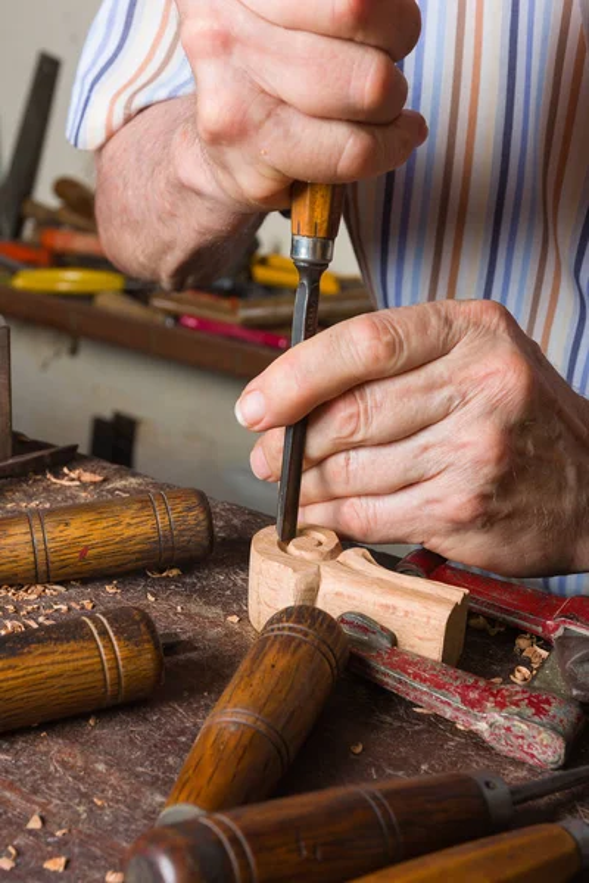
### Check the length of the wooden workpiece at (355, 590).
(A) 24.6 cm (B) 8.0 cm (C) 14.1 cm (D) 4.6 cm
(B)

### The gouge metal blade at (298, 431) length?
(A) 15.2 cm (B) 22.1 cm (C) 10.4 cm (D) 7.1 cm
(C)

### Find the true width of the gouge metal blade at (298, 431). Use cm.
0.7 cm

